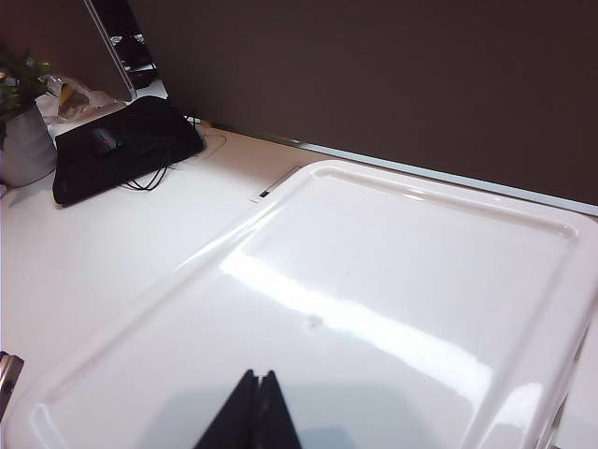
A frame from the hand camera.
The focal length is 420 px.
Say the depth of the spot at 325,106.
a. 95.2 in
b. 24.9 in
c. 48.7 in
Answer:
b
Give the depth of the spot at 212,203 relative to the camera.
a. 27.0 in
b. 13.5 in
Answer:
a
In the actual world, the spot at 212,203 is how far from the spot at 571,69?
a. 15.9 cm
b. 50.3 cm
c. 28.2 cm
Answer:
b
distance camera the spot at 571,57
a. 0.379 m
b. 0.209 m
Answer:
a
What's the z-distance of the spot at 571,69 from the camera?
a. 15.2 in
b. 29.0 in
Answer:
a
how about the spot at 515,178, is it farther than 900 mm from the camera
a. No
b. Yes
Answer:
a
